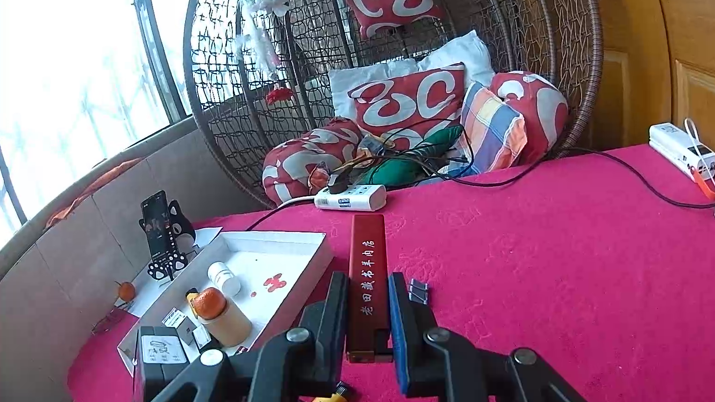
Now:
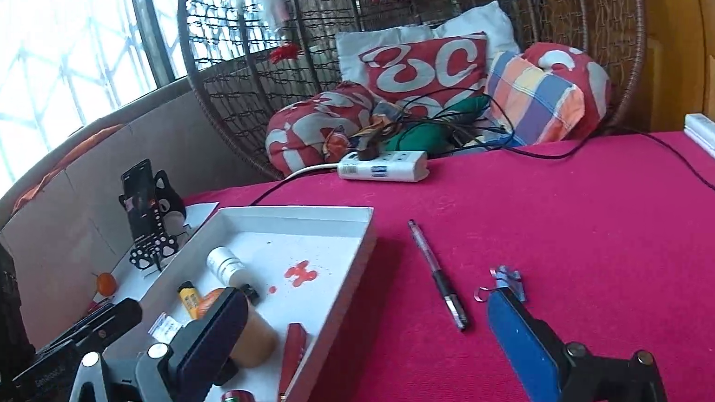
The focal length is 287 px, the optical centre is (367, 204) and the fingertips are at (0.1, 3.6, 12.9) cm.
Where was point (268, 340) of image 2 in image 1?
[244, 328]
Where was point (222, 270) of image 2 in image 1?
[217, 279]
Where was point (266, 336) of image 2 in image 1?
[244, 325]
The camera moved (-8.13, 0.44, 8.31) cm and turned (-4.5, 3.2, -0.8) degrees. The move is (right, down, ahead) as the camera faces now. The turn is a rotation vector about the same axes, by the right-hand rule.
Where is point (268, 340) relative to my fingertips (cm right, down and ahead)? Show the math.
In image 1: (244, 328)
Lens distortion: too large to triangulate
Depth: about 21.4 cm
Right of the camera: about -8.5 cm
Down from the camera: about 11.6 cm
Offset = (right, down, depth) - fingertips = (-8.5, 11.6, 21.4) - (0.1, 3.6, 12.9) = (-8.6, 8.0, 8.5) cm
Is that point where the fingertips would close? no
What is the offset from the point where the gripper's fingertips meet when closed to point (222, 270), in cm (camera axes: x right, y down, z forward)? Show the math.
In image 1: (217, 279)
Lens distortion: too large to triangulate
Depth: about 27.8 cm
Right of the camera: about -15.8 cm
Down from the camera: about 7.2 cm
Offset = (right, down, depth) - fingertips = (-15.8, 7.2, 27.8) - (0.1, 3.6, 12.9) = (-15.9, 3.6, 14.9) cm
Is that point where the fingertips would close? no
